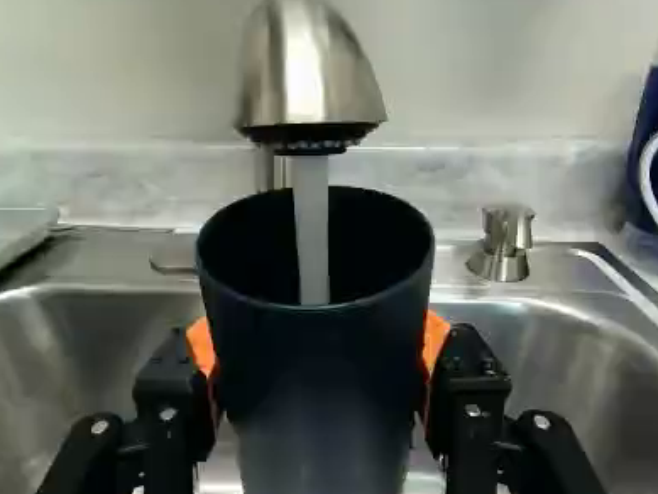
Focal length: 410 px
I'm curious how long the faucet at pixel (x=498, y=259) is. approximately 6.3 cm
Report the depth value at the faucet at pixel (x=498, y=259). approximately 35.1 cm
